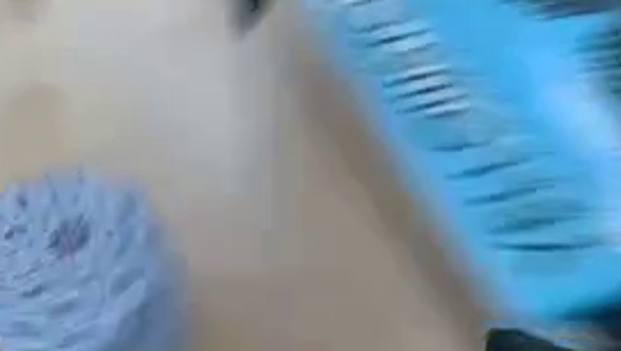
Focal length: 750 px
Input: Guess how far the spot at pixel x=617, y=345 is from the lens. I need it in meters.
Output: About 0.18 m.
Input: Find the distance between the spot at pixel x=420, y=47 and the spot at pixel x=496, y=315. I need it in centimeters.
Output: Around 8 cm.
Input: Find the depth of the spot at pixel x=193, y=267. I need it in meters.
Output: Its depth is about 0.21 m.
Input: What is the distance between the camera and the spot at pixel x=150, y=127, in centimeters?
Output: Depth: 25 cm.
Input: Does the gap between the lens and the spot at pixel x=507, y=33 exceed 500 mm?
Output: Nope.
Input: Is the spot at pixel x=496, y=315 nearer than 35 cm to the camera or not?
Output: Yep.
